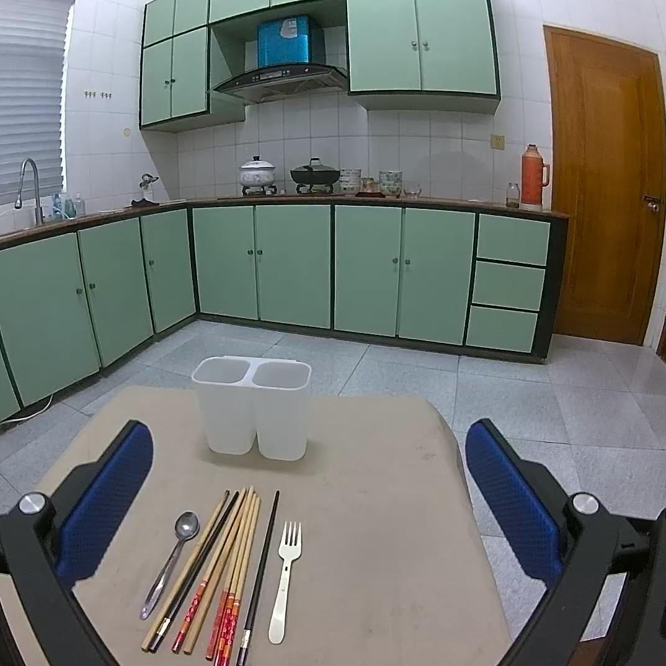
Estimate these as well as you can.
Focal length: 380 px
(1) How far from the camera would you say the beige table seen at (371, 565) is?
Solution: About 33.5 centimeters
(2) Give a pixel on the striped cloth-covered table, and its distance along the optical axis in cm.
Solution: I can't answer that: there isn't a striped cloth-covered table in the photo.
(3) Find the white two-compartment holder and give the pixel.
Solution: (254, 416)
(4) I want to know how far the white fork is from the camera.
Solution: About 32.8 centimeters
